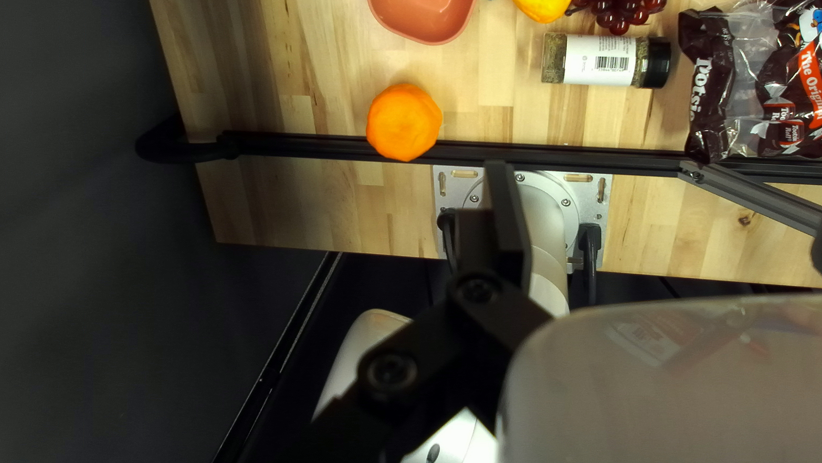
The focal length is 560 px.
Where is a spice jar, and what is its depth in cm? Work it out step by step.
Pixel: (587, 60)
Endpoints: (542, 57), (670, 63)
Size in pixels = sqrt((670 - 542)**2 + (63 - 57)**2) = 128 px
True size ~ 10.7 cm
Depth = focal length * true size / size in pixels = 560 * 10.7 / 128 = 46.8 cm
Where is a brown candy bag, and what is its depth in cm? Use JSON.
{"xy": [811, 58], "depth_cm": 44.6}
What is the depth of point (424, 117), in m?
0.523
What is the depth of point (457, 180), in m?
0.602
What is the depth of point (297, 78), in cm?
57.7
